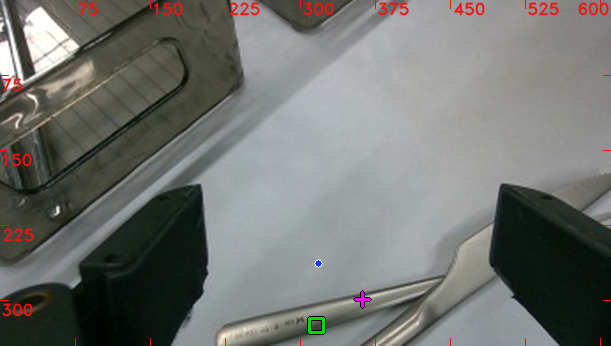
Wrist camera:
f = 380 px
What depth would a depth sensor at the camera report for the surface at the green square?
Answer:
16.3 cm
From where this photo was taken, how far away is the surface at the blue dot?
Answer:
17.6 cm
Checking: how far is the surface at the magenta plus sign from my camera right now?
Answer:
16.7 cm
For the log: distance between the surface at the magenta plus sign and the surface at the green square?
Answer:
2.3 cm
